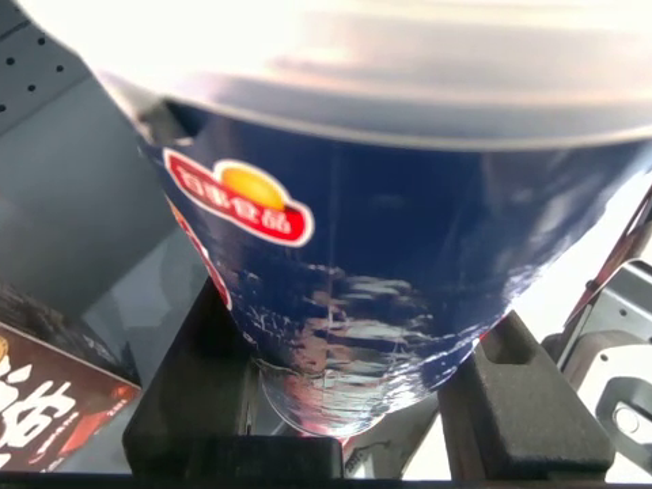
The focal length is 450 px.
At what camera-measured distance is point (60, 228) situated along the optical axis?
291mm

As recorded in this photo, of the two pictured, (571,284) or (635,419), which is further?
(571,284)

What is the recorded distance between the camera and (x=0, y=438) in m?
0.16

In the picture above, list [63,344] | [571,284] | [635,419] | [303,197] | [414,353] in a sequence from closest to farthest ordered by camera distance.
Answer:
[303,197] → [414,353] → [63,344] → [635,419] → [571,284]

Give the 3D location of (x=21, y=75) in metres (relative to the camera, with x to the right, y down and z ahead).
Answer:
(-0.212, -0.118, 0.299)

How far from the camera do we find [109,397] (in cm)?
20.7

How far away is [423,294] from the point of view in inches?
2.22

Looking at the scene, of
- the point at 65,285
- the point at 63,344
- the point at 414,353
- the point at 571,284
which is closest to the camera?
the point at 414,353

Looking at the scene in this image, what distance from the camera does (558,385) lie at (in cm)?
8.0

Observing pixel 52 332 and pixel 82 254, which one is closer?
pixel 52 332

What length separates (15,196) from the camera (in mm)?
292

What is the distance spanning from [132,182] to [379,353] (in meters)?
0.29

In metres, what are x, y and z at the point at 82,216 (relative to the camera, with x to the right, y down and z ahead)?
(-0.167, -0.019, 0.296)

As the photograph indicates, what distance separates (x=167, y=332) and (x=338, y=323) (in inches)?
7.93

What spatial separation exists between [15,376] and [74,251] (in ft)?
0.51

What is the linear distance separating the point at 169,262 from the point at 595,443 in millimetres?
232

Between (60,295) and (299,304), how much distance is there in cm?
26.8

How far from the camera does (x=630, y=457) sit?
0.36 m

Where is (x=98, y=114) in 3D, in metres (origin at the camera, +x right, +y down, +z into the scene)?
(-0.169, -0.097, 0.324)

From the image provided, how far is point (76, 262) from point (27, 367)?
0.15m

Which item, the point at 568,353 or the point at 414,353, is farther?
the point at 568,353

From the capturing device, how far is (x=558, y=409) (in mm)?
76

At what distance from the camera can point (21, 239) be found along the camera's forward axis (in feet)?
0.93
